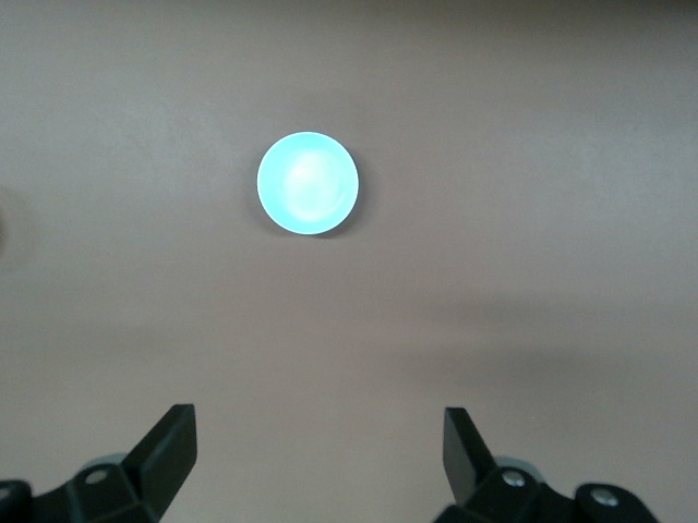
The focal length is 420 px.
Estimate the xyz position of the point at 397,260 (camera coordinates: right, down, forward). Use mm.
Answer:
(59, -3, 550)

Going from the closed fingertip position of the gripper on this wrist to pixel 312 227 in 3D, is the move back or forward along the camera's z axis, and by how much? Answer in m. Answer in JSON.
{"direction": "forward", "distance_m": 0.360}

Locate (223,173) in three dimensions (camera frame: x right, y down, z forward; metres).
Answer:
(-0.164, -0.114, 0.536)

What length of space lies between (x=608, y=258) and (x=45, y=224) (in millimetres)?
736

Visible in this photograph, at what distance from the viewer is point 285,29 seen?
0.513 metres

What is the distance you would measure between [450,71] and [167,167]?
376 mm

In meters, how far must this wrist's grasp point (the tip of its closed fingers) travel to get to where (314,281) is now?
0.394

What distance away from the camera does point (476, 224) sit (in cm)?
54.4

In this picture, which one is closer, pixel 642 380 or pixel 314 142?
pixel 314 142

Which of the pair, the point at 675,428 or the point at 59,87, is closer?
the point at 59,87

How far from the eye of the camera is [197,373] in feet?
1.872

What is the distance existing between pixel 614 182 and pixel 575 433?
1.128ft

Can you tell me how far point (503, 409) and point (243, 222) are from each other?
1.413 ft

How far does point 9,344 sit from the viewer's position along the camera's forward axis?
565 millimetres

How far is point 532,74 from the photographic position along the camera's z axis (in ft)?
1.703

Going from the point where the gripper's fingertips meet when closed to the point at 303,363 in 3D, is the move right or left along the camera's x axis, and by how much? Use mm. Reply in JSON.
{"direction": "left", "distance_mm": 54}

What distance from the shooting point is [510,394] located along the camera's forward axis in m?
0.574

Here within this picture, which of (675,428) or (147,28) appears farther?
(675,428)

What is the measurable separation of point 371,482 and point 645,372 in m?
0.406

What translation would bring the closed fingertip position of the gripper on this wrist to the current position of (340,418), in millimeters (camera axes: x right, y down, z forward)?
(-4, 155, 415)

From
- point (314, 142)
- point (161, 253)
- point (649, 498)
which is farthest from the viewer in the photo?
point (649, 498)

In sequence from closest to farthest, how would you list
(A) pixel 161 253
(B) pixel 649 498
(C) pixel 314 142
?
(C) pixel 314 142
(A) pixel 161 253
(B) pixel 649 498

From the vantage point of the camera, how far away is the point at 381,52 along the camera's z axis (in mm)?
516

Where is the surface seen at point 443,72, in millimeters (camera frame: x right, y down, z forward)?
(113, -236, 519)

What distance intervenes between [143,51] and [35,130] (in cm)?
17.1

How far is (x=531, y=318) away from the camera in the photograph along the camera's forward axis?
1.837 feet

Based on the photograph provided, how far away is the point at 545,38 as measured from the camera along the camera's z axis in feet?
1.685
